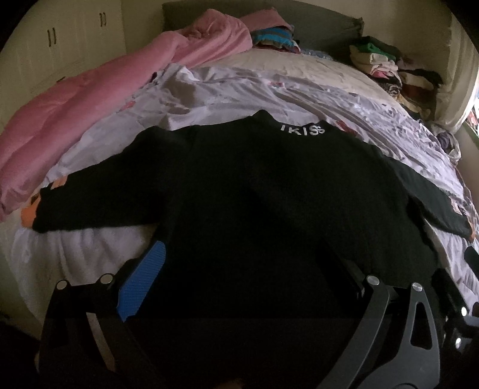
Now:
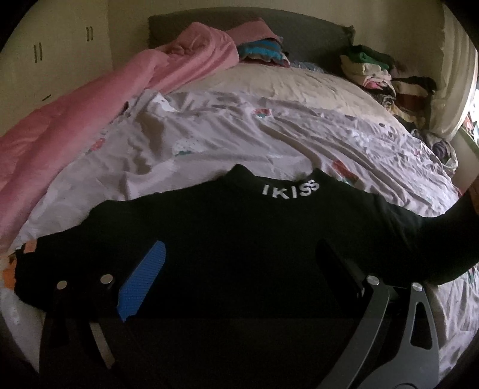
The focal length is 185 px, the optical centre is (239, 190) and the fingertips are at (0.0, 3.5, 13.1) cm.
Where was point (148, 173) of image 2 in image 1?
[188, 113]
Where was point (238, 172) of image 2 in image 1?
[262, 114]
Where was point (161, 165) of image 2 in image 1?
[198, 109]
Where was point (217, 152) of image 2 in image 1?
[243, 103]
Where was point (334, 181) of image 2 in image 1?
[337, 129]
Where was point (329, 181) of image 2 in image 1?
[333, 128]
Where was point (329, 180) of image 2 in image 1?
[333, 128]
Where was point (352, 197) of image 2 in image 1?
[352, 141]
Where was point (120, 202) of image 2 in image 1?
[165, 130]
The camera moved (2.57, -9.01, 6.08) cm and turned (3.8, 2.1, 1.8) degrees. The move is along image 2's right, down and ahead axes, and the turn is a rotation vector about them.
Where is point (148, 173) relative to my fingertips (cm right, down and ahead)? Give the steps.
In image 1: (188, 113)
Lens distortion: too large to triangulate
Depth by eye ≈ 24.8 cm
Right of the camera ≈ -13.3 cm
Down from the camera ≈ -2.5 cm
Offset = (right, down, depth) - fingertips = (-13.3, -2.5, 24.8) - (0.0, 3.5, 13.1) = (-13.3, -6.0, 11.7) cm
Between the fingers? no
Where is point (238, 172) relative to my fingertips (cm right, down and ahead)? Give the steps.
In image 1: (262, 114)
Lens distortion: too large to triangulate
Depth by eye ≈ 25.4 cm
Right of the camera = (x - centre x) · depth / focal length = (238 - 239) · 25.4 / 185 = -0.1 cm
Down from the camera = (y - centre y) · depth / focal length = (172 - 190) · 25.4 / 185 = -2.5 cm
Offset = (right, down, depth) - fingertips = (-0.1, -2.5, 25.4) - (0.0, 3.5, 13.1) = (-0.1, -6.0, 12.3) cm
Between the fingers? no
